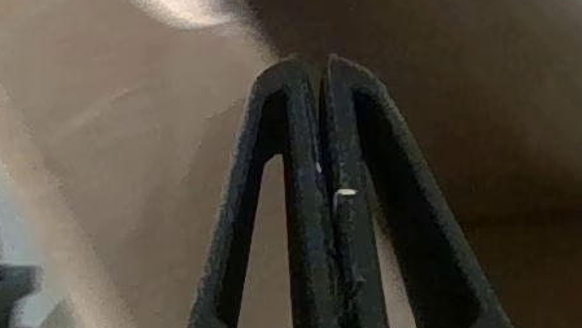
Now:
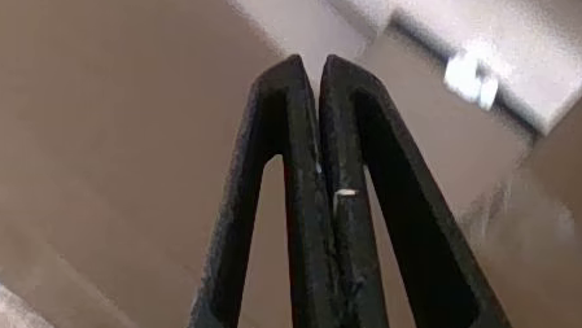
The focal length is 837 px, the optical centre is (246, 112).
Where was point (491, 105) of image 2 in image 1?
hidden
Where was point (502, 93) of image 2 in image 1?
hidden
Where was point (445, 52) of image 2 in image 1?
hidden
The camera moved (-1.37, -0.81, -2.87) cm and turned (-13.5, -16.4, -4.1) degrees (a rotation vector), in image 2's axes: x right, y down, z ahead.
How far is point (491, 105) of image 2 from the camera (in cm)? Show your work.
In image 1: hidden, so can't triangulate
Depth by eye ≈ 78.8 cm
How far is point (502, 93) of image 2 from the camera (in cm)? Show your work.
In image 1: hidden, so can't triangulate
Depth by eye ≈ 78.1 cm
